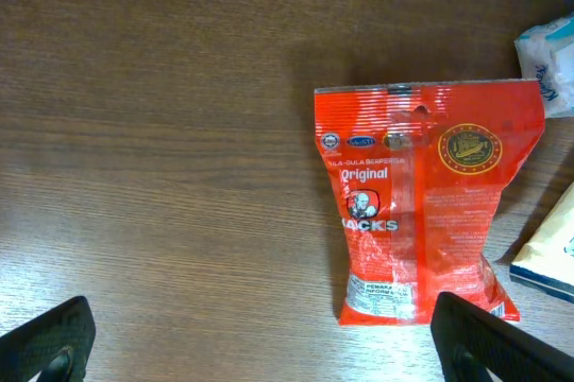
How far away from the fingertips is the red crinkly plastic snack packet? 5.2 in
